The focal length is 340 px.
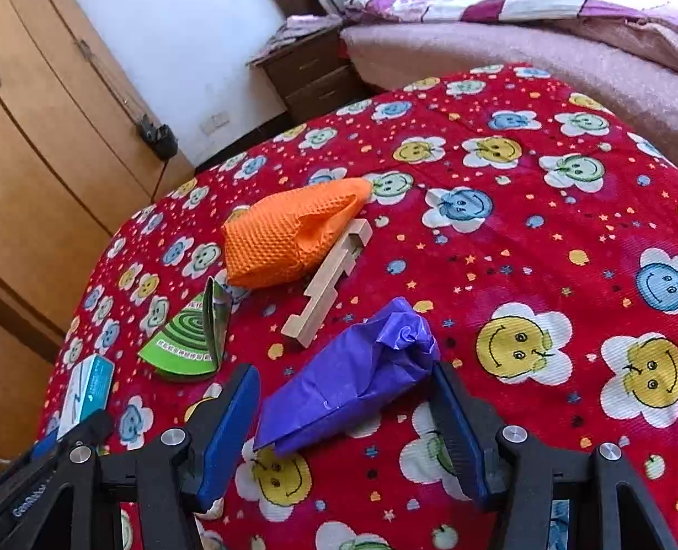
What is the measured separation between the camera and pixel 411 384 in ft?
0.359

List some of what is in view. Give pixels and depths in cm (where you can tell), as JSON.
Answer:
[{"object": "orange mesh bag", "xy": [289, 235]}, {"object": "red smiley-face tablecloth", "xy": [548, 246], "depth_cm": 13.1}, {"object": "green folded packet", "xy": [190, 339], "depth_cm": 18.2}, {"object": "crumpled purple wrapper", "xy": [350, 378], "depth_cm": 11.2}]

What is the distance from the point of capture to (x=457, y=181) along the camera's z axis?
0.184 m

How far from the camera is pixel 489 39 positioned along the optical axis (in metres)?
0.650

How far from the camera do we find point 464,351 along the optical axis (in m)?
0.120

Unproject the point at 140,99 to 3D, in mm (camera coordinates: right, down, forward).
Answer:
(-1090, -962, 1455)

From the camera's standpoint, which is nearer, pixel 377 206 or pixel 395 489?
pixel 395 489

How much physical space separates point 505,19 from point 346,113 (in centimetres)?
81.9

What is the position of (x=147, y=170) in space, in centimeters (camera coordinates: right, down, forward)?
(-80.6, -43.9, 122.3)

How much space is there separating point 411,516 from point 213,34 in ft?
6.806

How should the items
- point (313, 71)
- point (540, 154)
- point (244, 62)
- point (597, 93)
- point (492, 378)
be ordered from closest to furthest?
point (492, 378), point (540, 154), point (597, 93), point (313, 71), point (244, 62)

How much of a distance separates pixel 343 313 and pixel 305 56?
65.22 inches

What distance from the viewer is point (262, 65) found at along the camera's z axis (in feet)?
4.521

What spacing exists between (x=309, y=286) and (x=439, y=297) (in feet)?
0.205

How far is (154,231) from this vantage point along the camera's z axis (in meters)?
0.343

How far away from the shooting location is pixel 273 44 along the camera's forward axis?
4.674 ft

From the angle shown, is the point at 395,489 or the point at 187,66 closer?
the point at 395,489

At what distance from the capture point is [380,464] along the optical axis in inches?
4.17
